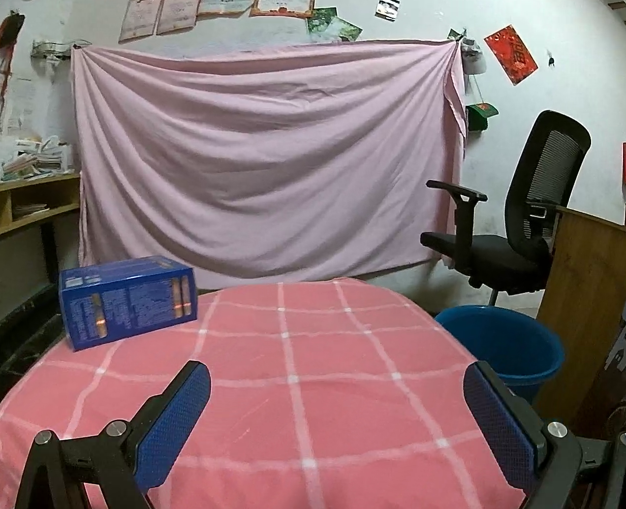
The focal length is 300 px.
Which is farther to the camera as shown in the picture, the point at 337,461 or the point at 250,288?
the point at 250,288

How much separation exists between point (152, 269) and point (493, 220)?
5.105 feet

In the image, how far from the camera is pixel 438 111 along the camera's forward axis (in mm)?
1195

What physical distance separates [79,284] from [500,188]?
1.676 m

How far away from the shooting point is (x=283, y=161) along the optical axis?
3.776 feet

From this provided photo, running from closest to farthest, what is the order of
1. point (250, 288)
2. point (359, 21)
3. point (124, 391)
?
point (124, 391) < point (250, 288) < point (359, 21)

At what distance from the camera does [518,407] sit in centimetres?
6.4

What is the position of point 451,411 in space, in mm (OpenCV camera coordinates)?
(119, 135, 216)

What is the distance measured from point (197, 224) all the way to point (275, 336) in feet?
3.062

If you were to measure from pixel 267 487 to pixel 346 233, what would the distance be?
3.858 ft

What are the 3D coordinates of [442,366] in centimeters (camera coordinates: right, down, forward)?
(13.9, 12.0, 28.7)

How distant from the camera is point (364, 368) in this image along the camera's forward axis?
286 mm

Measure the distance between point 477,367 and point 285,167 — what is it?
3.791ft

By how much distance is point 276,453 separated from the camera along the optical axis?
0.592 ft

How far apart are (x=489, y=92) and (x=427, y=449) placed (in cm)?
163.7

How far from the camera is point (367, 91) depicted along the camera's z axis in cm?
112.8

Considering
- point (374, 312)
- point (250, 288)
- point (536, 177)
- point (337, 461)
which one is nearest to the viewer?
point (337, 461)

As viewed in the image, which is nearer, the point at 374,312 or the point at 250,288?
the point at 374,312

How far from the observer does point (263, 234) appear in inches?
48.20

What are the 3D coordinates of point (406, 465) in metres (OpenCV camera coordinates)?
(0.063, 0.145, 0.164)

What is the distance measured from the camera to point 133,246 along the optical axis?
3.592 feet

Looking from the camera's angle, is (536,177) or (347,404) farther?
(536,177)

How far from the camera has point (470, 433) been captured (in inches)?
7.26
